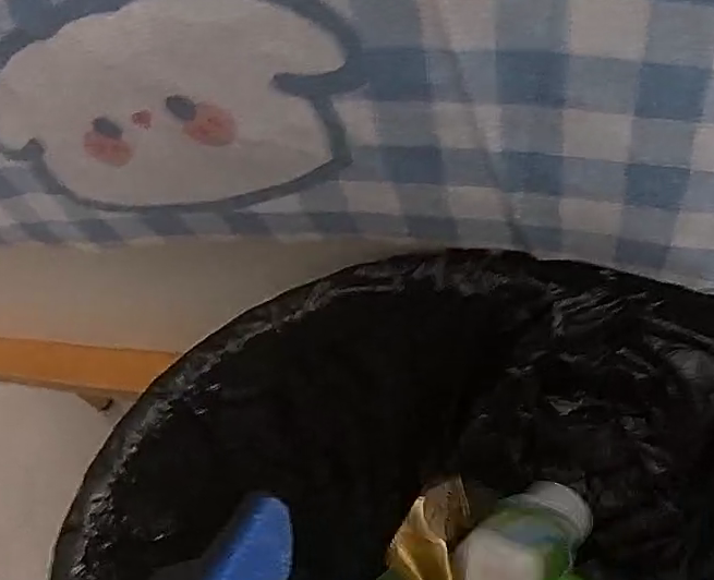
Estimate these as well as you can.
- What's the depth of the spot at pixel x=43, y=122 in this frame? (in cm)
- Approximately 18.0 cm
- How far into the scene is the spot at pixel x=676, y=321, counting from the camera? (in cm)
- Approximately 20.4 cm
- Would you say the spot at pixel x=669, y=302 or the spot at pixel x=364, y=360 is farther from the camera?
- The spot at pixel x=364, y=360
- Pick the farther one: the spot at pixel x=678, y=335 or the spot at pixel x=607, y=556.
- The spot at pixel x=607, y=556
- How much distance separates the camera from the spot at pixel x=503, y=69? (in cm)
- Approximately 13.5 cm
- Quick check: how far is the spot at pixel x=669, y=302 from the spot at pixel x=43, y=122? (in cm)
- Approximately 20.9 cm
